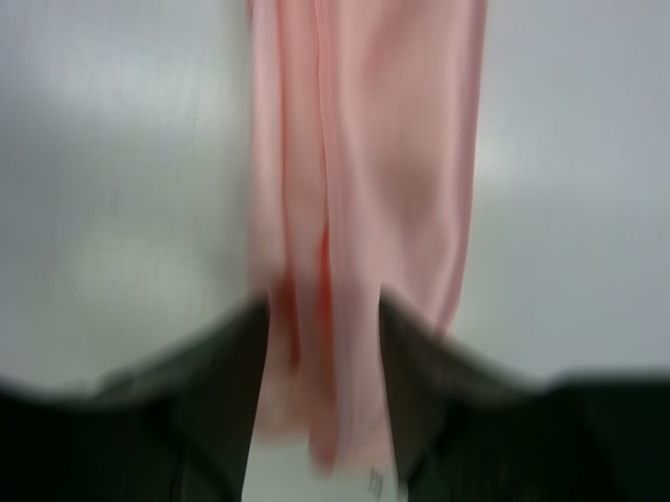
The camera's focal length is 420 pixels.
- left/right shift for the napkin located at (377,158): 0.8 in right
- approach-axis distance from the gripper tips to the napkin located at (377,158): 2.0 in
